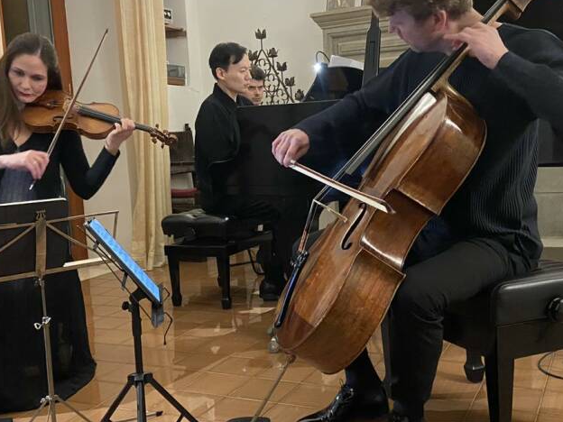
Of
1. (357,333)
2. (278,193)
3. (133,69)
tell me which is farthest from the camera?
(133,69)

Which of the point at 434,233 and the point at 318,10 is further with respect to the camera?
the point at 318,10

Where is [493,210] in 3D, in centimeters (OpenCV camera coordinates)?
(56, 0, 171)

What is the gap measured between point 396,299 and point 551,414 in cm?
74

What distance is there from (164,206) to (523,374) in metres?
3.02

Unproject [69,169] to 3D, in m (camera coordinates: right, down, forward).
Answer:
(-0.80, -0.16, 2.49)

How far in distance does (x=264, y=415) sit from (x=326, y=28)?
3681 millimetres

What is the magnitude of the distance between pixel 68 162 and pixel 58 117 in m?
0.22

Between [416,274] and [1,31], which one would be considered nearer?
[416,274]

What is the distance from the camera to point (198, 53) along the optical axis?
18.7 ft

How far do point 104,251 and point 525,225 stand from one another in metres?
1.09

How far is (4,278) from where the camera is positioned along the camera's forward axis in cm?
169

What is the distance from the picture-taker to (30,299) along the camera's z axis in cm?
225

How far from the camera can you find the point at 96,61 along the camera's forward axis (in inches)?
188

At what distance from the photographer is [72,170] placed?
249 centimetres

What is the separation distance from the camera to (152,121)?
4.70 meters

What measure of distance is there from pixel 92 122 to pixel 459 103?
1355mm

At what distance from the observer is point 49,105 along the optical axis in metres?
2.33

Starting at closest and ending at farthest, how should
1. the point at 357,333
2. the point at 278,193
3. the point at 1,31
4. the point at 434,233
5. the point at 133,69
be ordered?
the point at 357,333, the point at 434,233, the point at 278,193, the point at 1,31, the point at 133,69

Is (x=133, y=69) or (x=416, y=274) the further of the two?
(x=133, y=69)

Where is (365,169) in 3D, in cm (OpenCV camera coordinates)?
(23, -11, 180)

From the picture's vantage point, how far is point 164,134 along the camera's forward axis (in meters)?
2.52

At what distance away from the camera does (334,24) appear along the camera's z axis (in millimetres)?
5024
